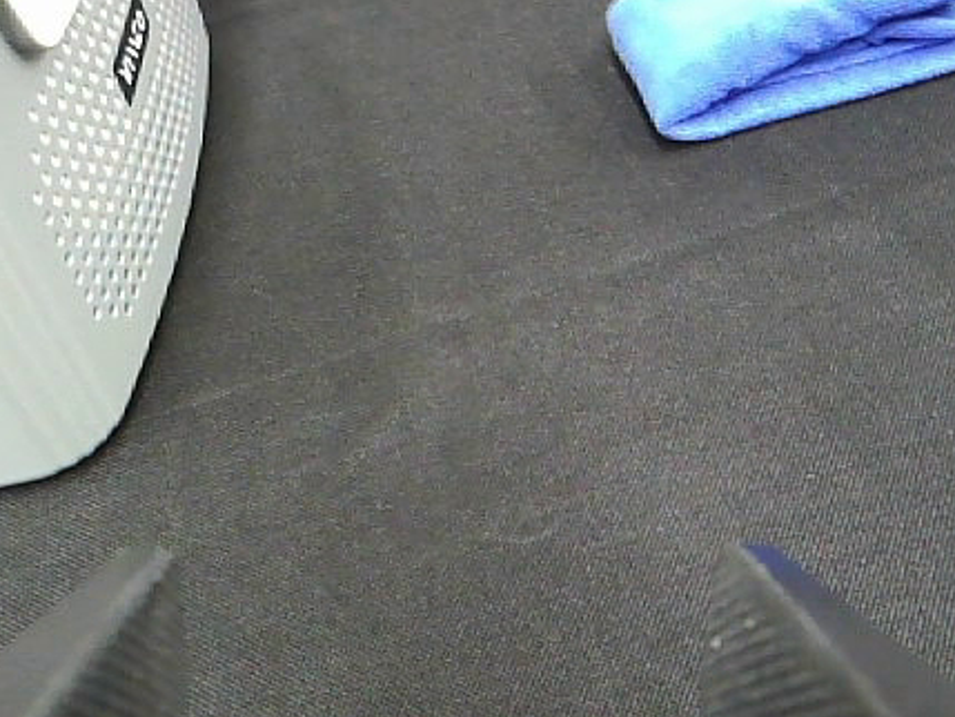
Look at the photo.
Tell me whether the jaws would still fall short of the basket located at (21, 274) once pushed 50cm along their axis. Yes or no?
No
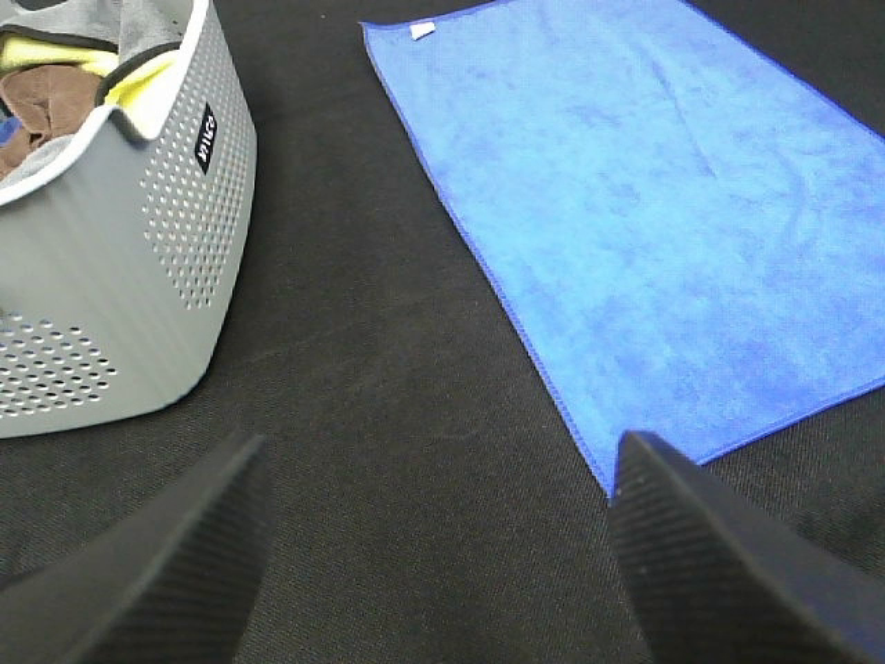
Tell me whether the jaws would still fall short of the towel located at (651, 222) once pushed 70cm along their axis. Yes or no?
No
